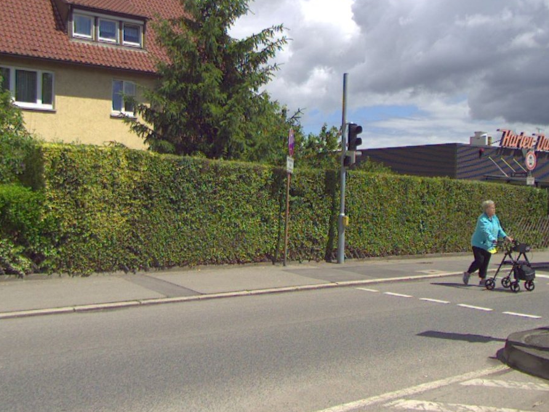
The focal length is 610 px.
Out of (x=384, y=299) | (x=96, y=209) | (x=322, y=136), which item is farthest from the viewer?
(x=322, y=136)

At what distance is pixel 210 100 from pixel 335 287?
6.90m

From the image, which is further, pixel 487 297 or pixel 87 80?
pixel 87 80

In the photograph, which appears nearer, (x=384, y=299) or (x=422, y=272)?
(x=384, y=299)

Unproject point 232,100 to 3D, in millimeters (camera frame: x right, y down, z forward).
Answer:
(-1050, -2521, 15038)

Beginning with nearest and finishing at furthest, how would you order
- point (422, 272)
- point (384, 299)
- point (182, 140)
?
point (384, 299) → point (422, 272) → point (182, 140)

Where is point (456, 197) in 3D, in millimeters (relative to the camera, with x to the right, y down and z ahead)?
(5054, -216, 17531)

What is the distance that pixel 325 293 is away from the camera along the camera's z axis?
993cm

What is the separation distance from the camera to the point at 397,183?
52.1 ft

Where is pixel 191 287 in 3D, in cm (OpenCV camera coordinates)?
(-134, 125, 962)

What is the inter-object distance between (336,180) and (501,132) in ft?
73.1

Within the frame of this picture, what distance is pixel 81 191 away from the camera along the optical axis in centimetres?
1024

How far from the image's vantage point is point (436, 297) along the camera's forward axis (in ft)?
32.0

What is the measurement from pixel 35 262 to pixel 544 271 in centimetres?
1045

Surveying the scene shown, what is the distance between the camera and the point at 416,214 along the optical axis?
54.0 ft

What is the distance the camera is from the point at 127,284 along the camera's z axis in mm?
9488

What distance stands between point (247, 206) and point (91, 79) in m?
13.7

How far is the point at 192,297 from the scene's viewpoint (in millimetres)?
9101

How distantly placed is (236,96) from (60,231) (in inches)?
251

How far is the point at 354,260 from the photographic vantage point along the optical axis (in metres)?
13.9

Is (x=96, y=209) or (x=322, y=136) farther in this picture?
(x=322, y=136)

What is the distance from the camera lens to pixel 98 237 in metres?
10.6

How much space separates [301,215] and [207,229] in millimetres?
2600
